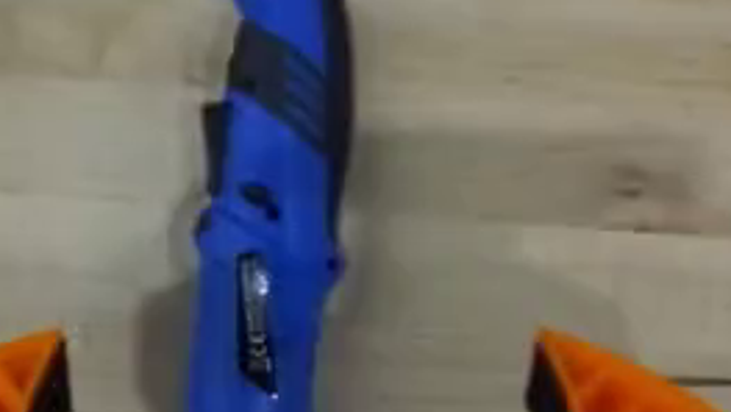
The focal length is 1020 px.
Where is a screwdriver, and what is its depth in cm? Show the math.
Position in the image: (270, 251)
Opposite edges: (196, 250), (341, 262)
Span in the image = sqrt((341 - 196)^2 + (262 - 250)^2) = 145 px
Physical span: about 5.3 cm
Depth = focal length * physical span / span in the image = 1020 * 5.3 / 145 = 37.3 cm
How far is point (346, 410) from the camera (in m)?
0.406
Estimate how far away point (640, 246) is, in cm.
40.8
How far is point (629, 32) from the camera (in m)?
0.406
